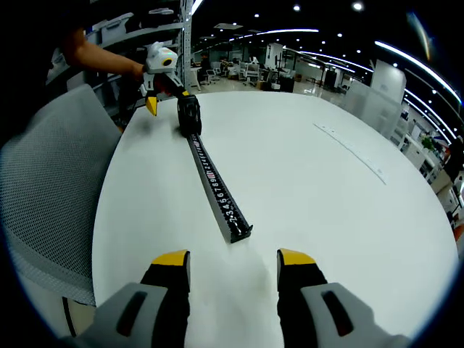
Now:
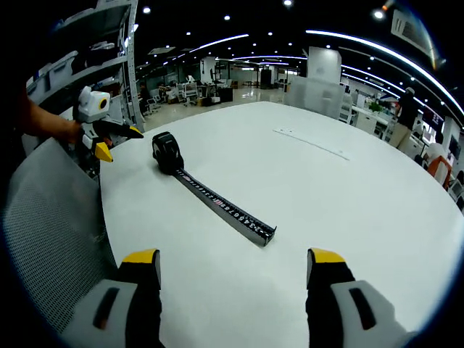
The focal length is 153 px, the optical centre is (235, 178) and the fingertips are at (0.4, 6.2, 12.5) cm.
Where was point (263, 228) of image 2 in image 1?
[239, 221]
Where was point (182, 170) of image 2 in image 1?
[197, 136]
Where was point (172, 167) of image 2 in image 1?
[187, 130]
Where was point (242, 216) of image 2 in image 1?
[225, 198]
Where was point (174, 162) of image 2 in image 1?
[191, 126]
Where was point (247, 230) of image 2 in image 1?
[221, 217]
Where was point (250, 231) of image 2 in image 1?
[223, 219]
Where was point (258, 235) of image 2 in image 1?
[228, 227]
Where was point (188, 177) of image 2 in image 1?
[198, 143]
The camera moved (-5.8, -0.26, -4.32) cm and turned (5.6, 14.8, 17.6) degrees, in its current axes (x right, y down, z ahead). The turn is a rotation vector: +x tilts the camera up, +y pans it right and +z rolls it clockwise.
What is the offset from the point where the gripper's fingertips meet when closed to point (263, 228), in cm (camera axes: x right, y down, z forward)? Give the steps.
In image 1: (239, 221)
Lens distortion: small
Without the rotation = (239, 221) rotated by (-5.6, -14.8, -17.6) degrees = (215, 241)
Shift in x = 215 - 263 = -48 px
Pixels from centre = 215 - 235 = -20 px
Depth = (focal length × move right - pixels from centre × move ahead) / shift = (153 × (-5.8) - (-20) × (-4.32)) / (-48) = (-887.4 - 86.4) / (-48) = -973.8 / (-48) = 20.3 cm
Right of the camera ≈ 3.9 cm
Down from the camera ≈ 6.9 cm
From the fingertips = (right, down, depth) - fingertips = (3.9, 6.9, 20.3) - (0.4, 6.2, 12.5) = (3.5, 0.7, 7.8) cm
If I closed now, would that point be between the fingertips? no
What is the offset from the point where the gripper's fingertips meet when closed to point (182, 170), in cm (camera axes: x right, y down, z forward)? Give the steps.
In image 1: (197, 136)
Lens distortion: small
Without the rotation = (197, 136) rotated by (-5.6, -14.8, -17.6) degrees = (143, 169)
Shift in x = 143 - 182 = -39 px
Pixels from centre = 143 - 235 = -92 px
Depth = (focal length × move right - pixels from centre × move ahead) / shift = (153 × (-5.8) - (-92) × (-4.32)) / (-39) = (-887.4 - 397.44) / (-39) = -1284.84 / (-39) = 32.9 cm
Right of the camera ≈ -11.9 cm
Down from the camera ≈ -1.8 cm
From the fingertips = (right, down, depth) - fingertips = (-11.9, -1.8, 32.9) - (0.4, 6.2, 12.5) = (-12.3, -8.0, 20.4) cm
If I closed now, would that point be between the fingertips? no
